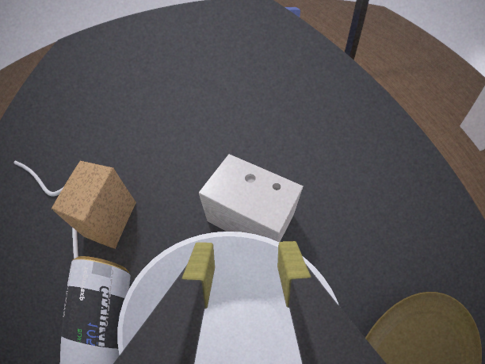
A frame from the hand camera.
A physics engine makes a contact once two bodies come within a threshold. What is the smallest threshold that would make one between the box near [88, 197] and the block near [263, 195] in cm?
10.1 centimetres.
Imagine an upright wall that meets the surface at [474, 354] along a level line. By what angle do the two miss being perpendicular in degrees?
32 deg.
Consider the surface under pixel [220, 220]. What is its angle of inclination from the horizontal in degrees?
90 deg.
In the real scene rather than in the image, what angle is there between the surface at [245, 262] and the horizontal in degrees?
51 deg.
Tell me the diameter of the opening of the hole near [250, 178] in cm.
1.1 centimetres.
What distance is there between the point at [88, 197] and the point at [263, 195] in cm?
18.1 centimetres.
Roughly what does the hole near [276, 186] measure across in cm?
0.9 centimetres.
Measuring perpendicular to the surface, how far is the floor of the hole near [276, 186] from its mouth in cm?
0.8 centimetres.
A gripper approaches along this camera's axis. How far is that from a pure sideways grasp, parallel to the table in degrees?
55 deg.
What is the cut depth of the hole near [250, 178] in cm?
0.5 centimetres.
